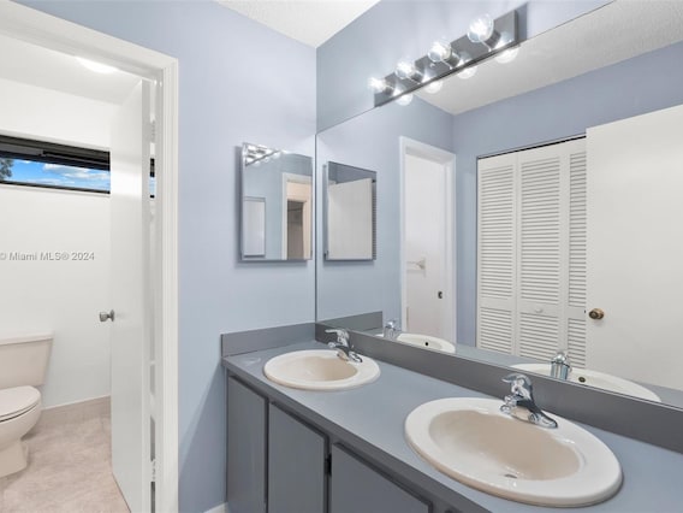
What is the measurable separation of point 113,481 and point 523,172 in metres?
2.51

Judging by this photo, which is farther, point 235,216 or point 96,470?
point 96,470

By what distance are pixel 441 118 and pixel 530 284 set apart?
0.72 metres

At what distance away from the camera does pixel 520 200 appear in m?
1.19

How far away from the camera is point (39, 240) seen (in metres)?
2.38

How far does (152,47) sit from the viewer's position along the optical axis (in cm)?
137

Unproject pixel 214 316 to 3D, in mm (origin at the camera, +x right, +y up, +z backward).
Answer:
(-580, -271, -1544)

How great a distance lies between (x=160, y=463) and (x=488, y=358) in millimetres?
1371

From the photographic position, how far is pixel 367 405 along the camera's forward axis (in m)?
1.09

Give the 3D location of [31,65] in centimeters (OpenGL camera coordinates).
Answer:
(-189, 116, -201)

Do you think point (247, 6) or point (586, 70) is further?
point (247, 6)

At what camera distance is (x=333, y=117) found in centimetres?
184

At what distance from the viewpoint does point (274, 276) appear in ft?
5.79

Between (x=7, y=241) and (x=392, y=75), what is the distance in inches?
107

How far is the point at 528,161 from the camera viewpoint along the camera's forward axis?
1.17m

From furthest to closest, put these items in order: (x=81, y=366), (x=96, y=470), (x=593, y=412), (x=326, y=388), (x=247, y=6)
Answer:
(x=81, y=366)
(x=96, y=470)
(x=247, y=6)
(x=326, y=388)
(x=593, y=412)

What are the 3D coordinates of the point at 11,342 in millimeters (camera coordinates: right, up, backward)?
(-2150, -560, -2142)

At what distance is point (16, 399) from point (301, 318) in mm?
1778

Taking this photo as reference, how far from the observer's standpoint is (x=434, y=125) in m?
1.45

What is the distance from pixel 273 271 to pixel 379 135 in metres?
0.85

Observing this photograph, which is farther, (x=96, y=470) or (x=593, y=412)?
(x=96, y=470)

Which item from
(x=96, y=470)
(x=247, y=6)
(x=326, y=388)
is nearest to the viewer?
(x=326, y=388)

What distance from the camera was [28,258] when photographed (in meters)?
2.34
